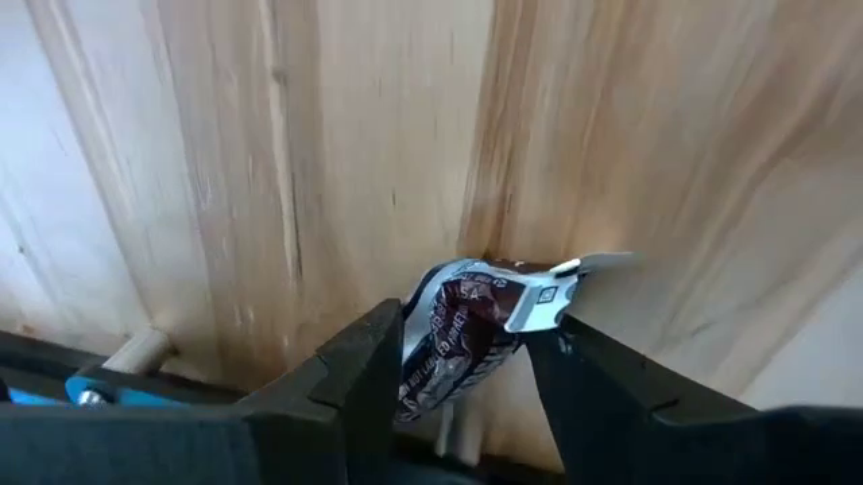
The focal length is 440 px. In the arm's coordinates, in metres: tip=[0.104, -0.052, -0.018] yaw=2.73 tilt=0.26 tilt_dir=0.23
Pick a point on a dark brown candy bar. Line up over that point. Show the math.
Dark brown candy bar: at (459, 330)
Spot straight below the gripper: (475, 322)
Gap right in the image ≈ -0.002 m
Gap up in the image ≈ 0.009 m
Image right, in the arm's axes = (cos(yaw), sin(yaw)) = (cos(2.73), sin(2.73)) = (-0.916, 0.400)
Image up, in the arm's axes = (-sin(yaw), cos(yaw)) = (-0.400, -0.916)
Move = gap right * image right + gap up * image up = -0.002 * (-0.916, 0.400) + 0.009 * (-0.400, -0.916) = (-0.002, -0.009) m
Goal = tip + move = (0.104, -0.052) + (-0.002, -0.009) = (0.102, -0.061) m
Distance to move = sqrt((-0.002)^2 + (-0.009)^2) = 0.009 m
Already lined up (within 0.02 m)? 0.009 < 0.02, so yes
